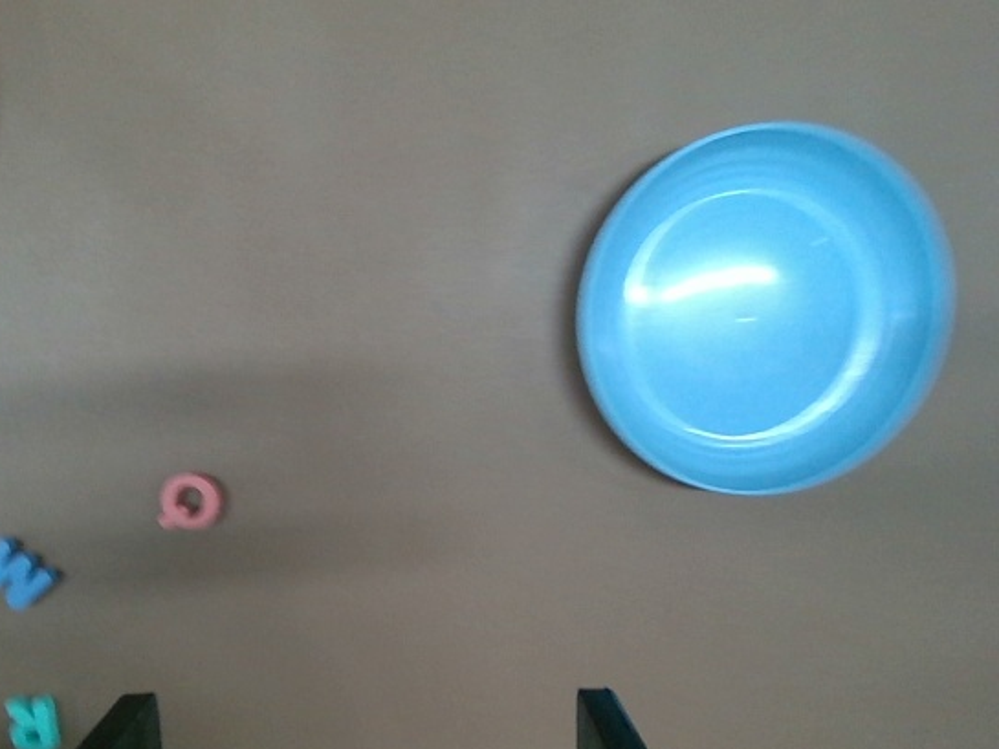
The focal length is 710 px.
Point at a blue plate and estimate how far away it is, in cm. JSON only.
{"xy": [765, 319], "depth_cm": 39.8}
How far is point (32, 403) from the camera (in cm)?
40.9
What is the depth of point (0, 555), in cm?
41.5
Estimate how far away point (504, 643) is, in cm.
43.0
